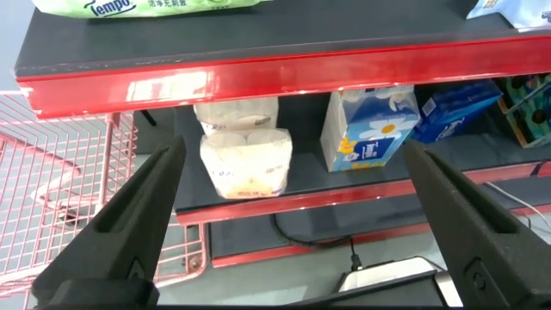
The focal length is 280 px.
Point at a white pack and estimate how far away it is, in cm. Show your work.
Pixel: (245, 156)
Edges: (205, 166), (289, 162)
Size in pixels = √((289 - 205)² + (166 - 162)²) = 84 px
Physical size ≈ 14.9 cm
Depth = focal length × physical size / size in pixels = 280 × 14.9 / 84 = 49.7 cm
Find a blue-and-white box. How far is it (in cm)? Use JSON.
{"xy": [372, 119], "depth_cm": 48.1}
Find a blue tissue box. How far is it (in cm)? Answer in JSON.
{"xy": [456, 104], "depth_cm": 55.4}
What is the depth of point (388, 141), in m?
0.55
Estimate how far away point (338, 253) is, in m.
1.07
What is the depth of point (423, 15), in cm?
27.2
